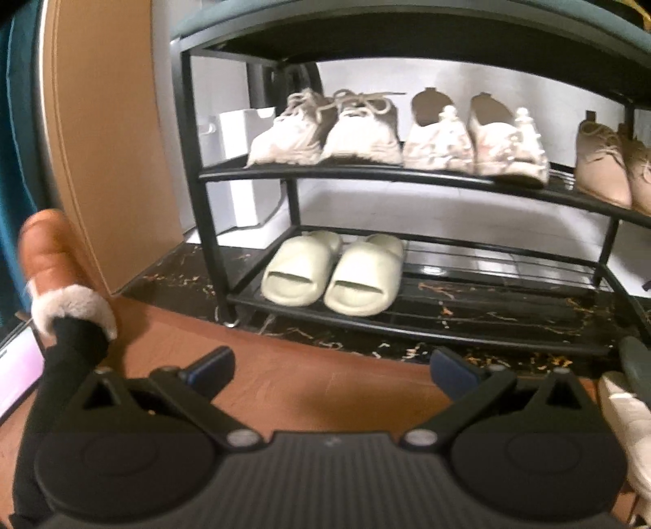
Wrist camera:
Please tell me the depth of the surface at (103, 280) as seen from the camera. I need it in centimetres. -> Roughly 54.9 centimetres.
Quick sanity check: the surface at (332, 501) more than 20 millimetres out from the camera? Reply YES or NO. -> YES.
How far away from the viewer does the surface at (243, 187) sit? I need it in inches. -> Roughly 30.0 inches.
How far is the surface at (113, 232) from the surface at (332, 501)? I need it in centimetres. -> Roughly 73.0 centimetres.
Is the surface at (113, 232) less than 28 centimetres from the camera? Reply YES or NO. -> NO.
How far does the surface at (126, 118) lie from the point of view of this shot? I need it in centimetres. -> Roughly 50.9 centimetres.
